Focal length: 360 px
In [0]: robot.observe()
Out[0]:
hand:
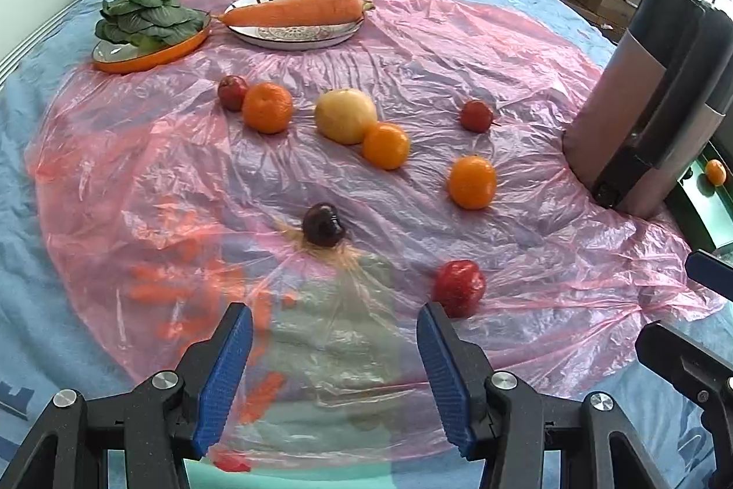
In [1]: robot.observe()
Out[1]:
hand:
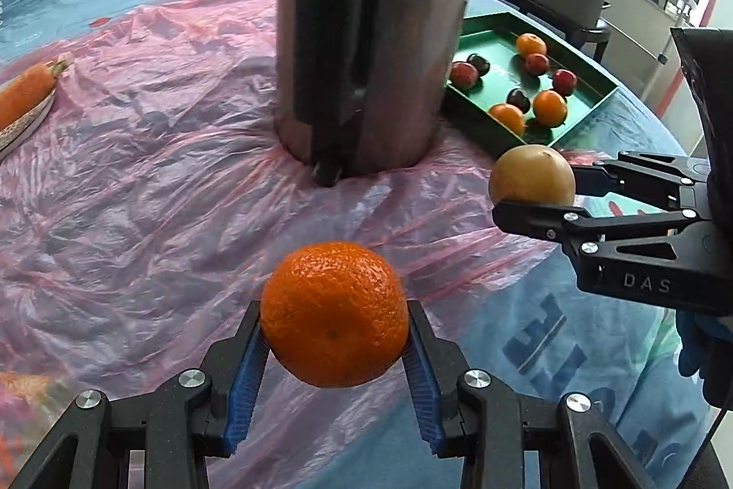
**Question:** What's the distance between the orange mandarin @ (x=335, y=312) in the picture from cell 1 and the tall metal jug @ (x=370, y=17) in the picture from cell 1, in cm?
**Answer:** ~16.1 centimeters

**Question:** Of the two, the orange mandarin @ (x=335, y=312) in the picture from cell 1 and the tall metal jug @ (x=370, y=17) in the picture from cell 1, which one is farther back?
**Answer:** The farther one is the tall metal jug.

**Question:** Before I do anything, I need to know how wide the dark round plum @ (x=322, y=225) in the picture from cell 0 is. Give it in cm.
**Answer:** Best guess: 2.7 centimeters.

